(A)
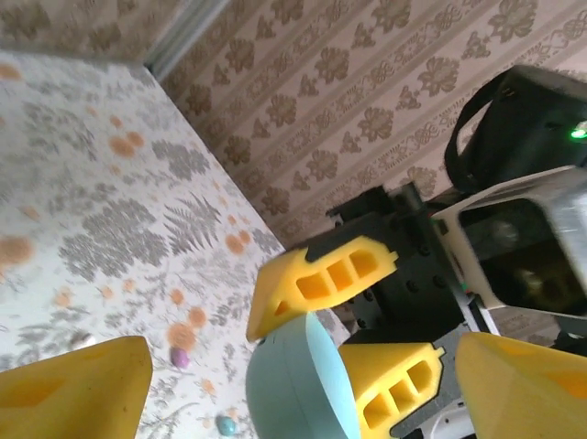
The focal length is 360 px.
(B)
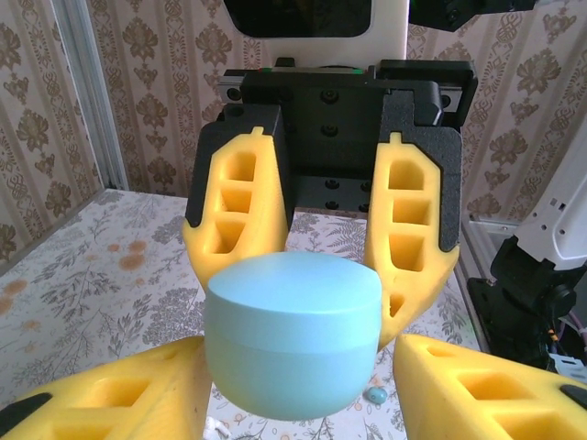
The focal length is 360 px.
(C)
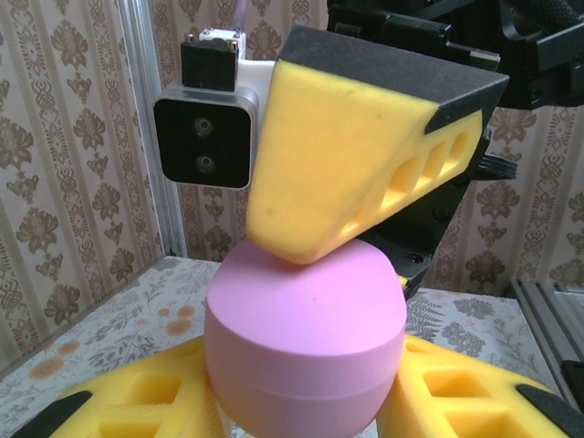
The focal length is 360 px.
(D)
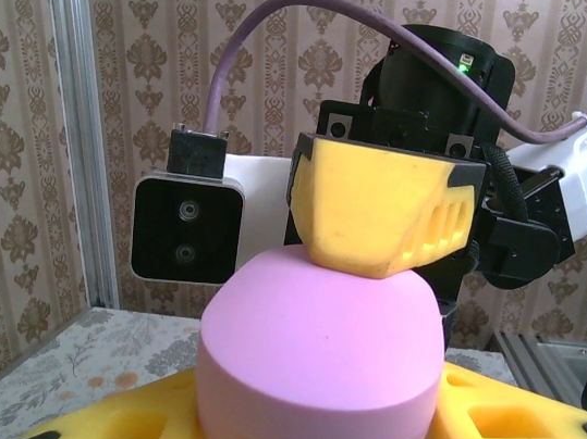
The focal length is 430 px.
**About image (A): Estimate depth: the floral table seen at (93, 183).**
46.9 cm

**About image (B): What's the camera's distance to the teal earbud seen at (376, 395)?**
40.5 cm

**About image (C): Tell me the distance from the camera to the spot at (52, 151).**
56.3 cm

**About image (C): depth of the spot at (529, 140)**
57.2 cm

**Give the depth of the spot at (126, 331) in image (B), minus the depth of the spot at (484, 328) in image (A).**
30.4 cm

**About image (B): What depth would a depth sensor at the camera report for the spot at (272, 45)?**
13.3 cm

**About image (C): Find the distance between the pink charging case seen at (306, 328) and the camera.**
5.6 cm

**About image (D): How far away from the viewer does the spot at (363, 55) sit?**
64.0 cm

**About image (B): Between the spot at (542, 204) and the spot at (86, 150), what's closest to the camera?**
the spot at (542, 204)

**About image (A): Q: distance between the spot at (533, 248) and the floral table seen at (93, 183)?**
49.9 cm

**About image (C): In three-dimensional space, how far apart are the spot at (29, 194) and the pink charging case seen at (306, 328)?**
62.8 cm

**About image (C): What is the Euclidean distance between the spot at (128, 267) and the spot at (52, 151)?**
27.9 cm

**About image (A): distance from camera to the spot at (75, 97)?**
53.1 cm

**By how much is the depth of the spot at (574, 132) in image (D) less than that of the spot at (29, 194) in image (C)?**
26.5 cm

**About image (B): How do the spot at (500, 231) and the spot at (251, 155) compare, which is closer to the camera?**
the spot at (251, 155)

